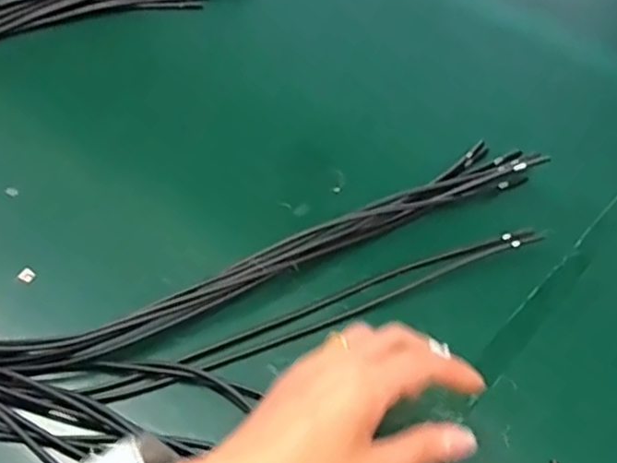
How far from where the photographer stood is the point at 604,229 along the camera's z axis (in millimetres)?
488

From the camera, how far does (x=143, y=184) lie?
1.935ft

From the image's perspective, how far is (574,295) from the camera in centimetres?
45.4

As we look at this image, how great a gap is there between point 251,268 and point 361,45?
0.874ft

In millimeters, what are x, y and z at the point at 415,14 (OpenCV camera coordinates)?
(91, -179, 634)

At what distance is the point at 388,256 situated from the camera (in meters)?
0.469

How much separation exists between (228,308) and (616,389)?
0.794ft

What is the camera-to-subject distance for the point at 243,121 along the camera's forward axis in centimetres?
61.4

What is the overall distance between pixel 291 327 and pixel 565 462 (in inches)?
7.12

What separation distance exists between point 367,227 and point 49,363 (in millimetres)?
217

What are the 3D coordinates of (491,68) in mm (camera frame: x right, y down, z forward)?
(149, -129, 604)

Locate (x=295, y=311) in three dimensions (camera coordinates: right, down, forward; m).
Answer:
(-0.008, 0.052, 0.451)

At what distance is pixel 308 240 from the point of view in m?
0.461

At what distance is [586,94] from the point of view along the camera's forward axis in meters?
0.574

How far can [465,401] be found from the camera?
412mm

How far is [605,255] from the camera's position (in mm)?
474
